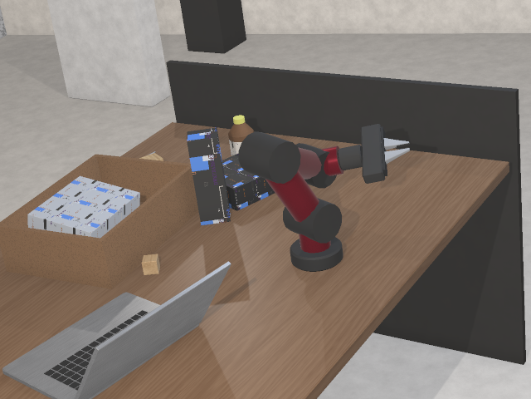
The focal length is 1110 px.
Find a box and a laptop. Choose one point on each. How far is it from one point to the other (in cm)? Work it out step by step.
Box: at (208, 176), depth: about 261.1 cm
Laptop: at (119, 353), depth: about 200.3 cm
Offset in the image plane: about 35.6 cm
Depth offset = 261.1 - 200.3 = 60.8 cm
Straight-line distance = sqrt(offset in the image plane^2 + depth offset^2) = sqrt(35.6^2 + 60.8^2) = 70.5 cm
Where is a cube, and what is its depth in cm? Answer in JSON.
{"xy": [150, 264], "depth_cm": 246.7}
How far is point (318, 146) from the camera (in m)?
3.003
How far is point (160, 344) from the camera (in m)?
2.159
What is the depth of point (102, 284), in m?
2.450
